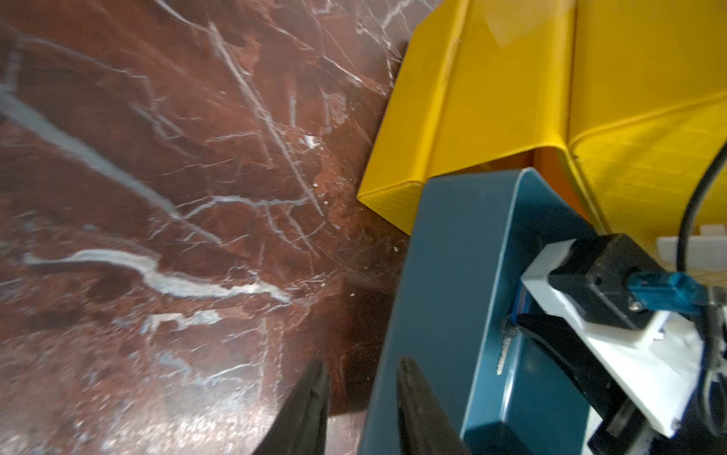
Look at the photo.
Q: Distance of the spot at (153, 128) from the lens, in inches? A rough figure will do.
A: 6
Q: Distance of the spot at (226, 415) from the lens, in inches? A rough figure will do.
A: 6
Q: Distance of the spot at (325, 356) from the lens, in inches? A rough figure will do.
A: 8
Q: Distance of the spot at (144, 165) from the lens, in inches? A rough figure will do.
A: 6
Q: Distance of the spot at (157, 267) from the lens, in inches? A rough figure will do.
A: 6
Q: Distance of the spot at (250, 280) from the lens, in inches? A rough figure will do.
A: 7
